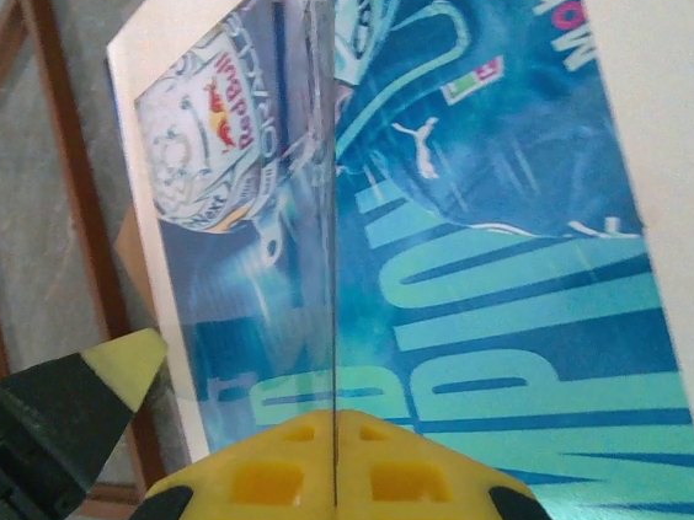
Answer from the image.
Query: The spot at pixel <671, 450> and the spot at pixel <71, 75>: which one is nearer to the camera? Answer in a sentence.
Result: Weighing the spot at pixel <671, 450> against the spot at pixel <71, 75> for camera distance, the nearer is the spot at pixel <671, 450>.
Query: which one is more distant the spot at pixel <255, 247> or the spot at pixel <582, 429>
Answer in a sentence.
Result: As for the spot at pixel <255, 247> and the spot at pixel <582, 429>, the farther away is the spot at pixel <255, 247>.
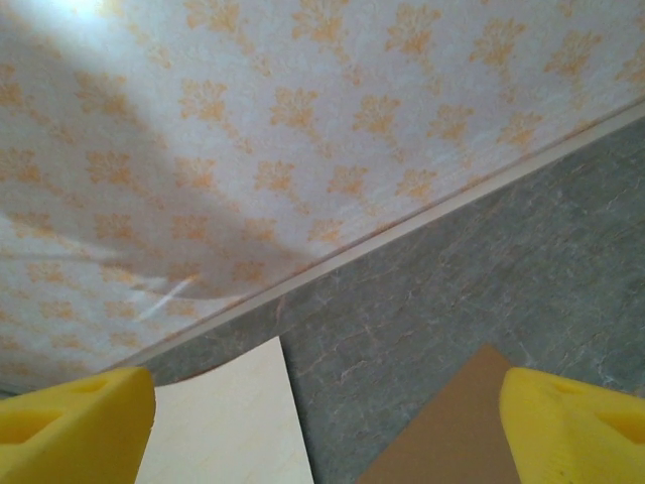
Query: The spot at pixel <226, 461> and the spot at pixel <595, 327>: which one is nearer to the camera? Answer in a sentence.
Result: Weighing the spot at pixel <226, 461> against the spot at pixel <595, 327> for camera distance, the nearer is the spot at pixel <595, 327>.
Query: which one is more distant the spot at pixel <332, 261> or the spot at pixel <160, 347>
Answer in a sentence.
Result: As for the spot at pixel <332, 261> and the spot at pixel <160, 347>, the farther away is the spot at pixel <160, 347>.
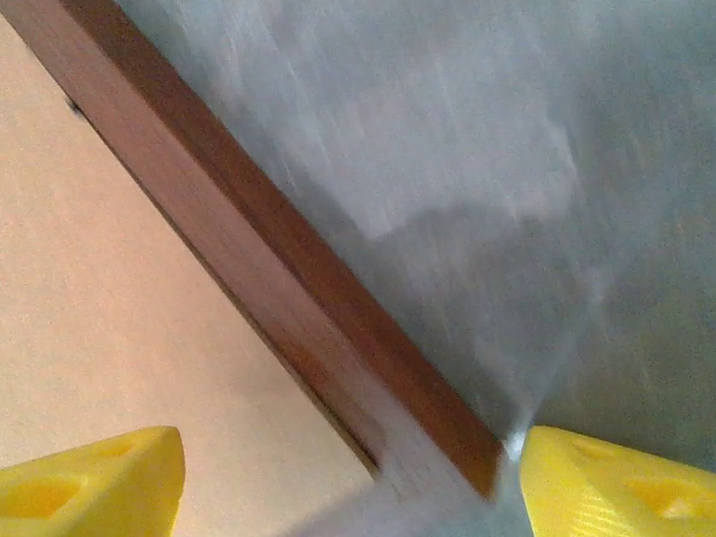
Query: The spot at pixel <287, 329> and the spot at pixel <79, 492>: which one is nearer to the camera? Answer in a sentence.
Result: Weighing the spot at pixel <287, 329> against the spot at pixel <79, 492> for camera distance, the nearer is the spot at pixel <79, 492>.
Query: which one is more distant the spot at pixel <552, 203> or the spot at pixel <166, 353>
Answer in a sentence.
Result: As for the spot at pixel <552, 203> and the spot at pixel <166, 353>, the farther away is the spot at pixel <166, 353>.
